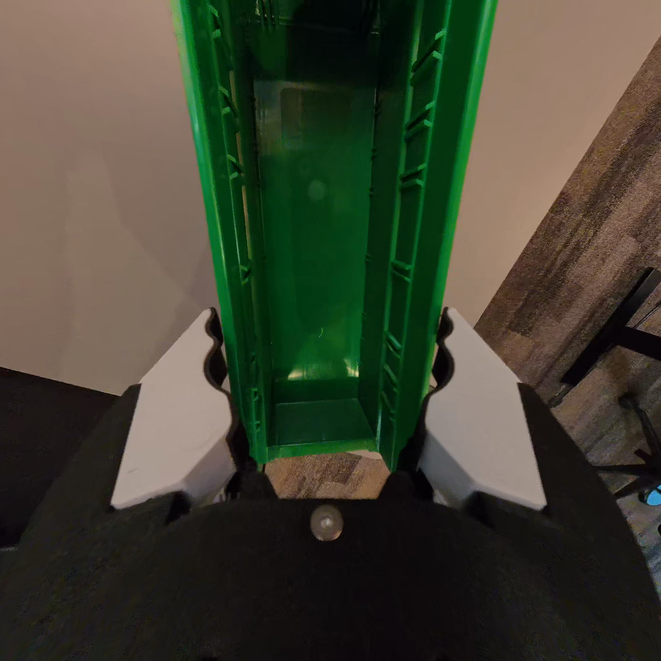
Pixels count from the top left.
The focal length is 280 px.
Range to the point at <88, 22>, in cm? Roughly 20.5 cm.
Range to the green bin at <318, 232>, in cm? Roughly 20.2 cm.
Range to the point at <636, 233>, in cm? Roughly 106.8 cm.
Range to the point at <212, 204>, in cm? Roughly 10.8 cm.
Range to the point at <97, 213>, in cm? Roughly 25.0 cm.
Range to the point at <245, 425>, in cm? Roughly 14.9 cm.
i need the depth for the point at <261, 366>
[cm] Roughly 18.3 cm.
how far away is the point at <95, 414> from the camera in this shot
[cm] Roughly 33.9 cm.
